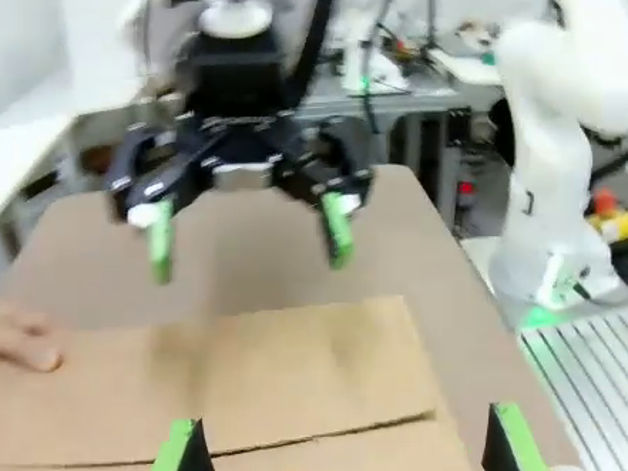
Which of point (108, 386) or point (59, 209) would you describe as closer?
point (108, 386)

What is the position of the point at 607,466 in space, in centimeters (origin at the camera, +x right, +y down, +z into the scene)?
(33.0, 25.2, 47.1)

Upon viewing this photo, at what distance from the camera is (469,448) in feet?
1.219

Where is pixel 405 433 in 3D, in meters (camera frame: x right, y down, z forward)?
(0.050, 0.108, 0.266)

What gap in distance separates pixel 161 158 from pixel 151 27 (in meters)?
0.091

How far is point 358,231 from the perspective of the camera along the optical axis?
65.5 cm

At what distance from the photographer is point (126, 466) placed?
0.851ft

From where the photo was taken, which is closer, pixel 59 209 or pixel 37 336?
pixel 37 336

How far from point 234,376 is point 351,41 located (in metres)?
1.499

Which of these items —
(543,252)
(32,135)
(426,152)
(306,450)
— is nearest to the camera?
(306,450)

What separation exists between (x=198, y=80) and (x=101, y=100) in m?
1.645

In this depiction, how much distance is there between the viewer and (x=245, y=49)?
296 millimetres

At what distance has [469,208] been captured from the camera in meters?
2.209

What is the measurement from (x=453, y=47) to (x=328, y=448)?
201.5 cm

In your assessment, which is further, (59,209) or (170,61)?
(59,209)

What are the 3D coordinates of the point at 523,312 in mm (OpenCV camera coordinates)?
(297, 106, 686)

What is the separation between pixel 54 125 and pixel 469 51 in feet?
5.073

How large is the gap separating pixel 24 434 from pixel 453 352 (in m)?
0.368

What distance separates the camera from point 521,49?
618 millimetres

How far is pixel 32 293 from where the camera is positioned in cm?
56.7

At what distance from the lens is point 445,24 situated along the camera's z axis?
8.515 ft

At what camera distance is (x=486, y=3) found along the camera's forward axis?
262.3 cm

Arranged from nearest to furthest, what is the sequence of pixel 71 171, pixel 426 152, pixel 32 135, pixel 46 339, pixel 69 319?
pixel 46 339 → pixel 69 319 → pixel 32 135 → pixel 71 171 → pixel 426 152
